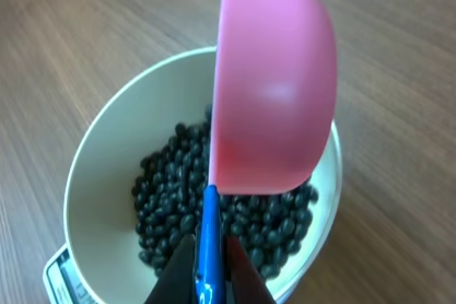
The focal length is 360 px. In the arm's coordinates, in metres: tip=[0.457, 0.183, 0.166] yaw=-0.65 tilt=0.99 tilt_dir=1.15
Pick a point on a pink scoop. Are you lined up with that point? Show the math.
Pink scoop: pixel (275, 94)
Going straight down, the gripper lands at: (297, 299)
Error right in the picture ≈ 0.023 m (measured in the arm's xy plane; from this camera angle, the point appears left of the landing spot)
Error up in the picture ≈ 0.040 m
Picture right, in the arm's axes = (cos(yaw), sin(yaw)) = (cos(-0.65), sin(-0.65)) = (0.796, -0.605)
Picture up, in the arm's axes = (-sin(yaw), cos(yaw)) = (0.605, 0.796)
Move = error right × picture right + error up × picture up = 0.023 × (0.796, -0.605) + 0.040 × (0.605, 0.796) = (0.043, 0.018) m
Goal = tip + move = (0.457, 0.183) + (0.043, 0.018) = (0.500, 0.201) m
Distance to move = √(0.043² + 0.018²) = 0.047 m
Lined up (within 0.02 m)? 0.047 ≥ 0.02, so no
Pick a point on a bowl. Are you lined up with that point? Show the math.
Bowl: pixel (163, 100)
Going straight down, the gripper lands at: (297, 299)
Error right in the picture ≈ -0.074 m
Error up in the picture ≈ 0.129 m
Picture right, in the arm's axes = (cos(yaw), sin(yaw)) = (cos(-0.65), sin(-0.65)) = (0.796, -0.605)
Picture up, in the arm's axes = (-sin(yaw), cos(yaw)) = (0.605, 0.796)
Move = error right × picture right + error up × picture up = -0.074 × (0.796, -0.605) + 0.129 × (0.605, 0.796) = (0.019, 0.147) m
Goal = tip + move = (0.457, 0.183) + (0.019, 0.147) = (0.476, 0.330) m
Distance to move = √(0.019² + 0.147²) = 0.148 m
Lined up (within 0.02 m)? 0.148 ≥ 0.02, so no
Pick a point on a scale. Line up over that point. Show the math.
Scale: pixel (76, 297)
Going straight down, the gripper lands at: (297, 299)
Error right in the picture ≈ -0.172 m
Error up in the picture ≈ 0.001 m
Picture right, in the arm's axes = (cos(yaw), sin(yaw)) = (cos(-0.65), sin(-0.65)) = (0.796, -0.605)
Picture up, in the arm's axes = (-sin(yaw), cos(yaw)) = (0.605, 0.796)
Move = error right × picture right + error up × picture up = -0.172 × (0.796, -0.605) + 0.001 × (0.605, 0.796) = (-0.136, 0.105) m
Goal = tip + move = (0.457, 0.183) + (-0.136, 0.105) = (0.321, 0.288) m
Distance to move = √((-0.136)² + 0.105²) = 0.172 m
Lined up before the move (within 0.02 m)? 0.172 ≥ 0.02, so no
